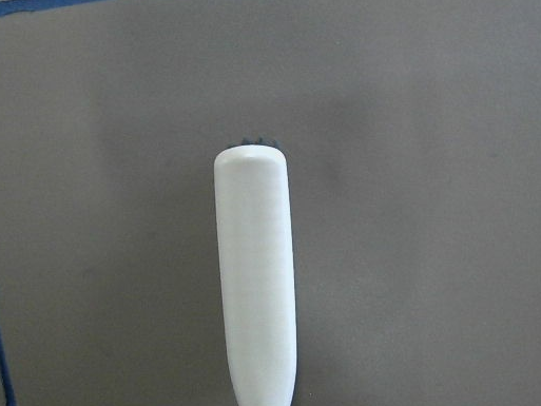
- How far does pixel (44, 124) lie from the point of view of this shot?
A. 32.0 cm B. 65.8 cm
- A. 32.0 cm
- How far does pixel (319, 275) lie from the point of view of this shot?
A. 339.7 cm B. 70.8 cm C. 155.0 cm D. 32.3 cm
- D. 32.3 cm
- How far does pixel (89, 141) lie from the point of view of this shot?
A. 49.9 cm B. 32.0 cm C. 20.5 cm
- B. 32.0 cm
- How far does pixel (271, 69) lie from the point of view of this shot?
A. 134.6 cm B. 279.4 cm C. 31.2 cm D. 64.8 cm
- C. 31.2 cm
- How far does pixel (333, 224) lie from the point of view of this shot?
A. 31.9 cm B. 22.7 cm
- A. 31.9 cm
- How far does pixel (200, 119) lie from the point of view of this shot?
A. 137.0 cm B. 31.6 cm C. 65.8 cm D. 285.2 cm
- B. 31.6 cm
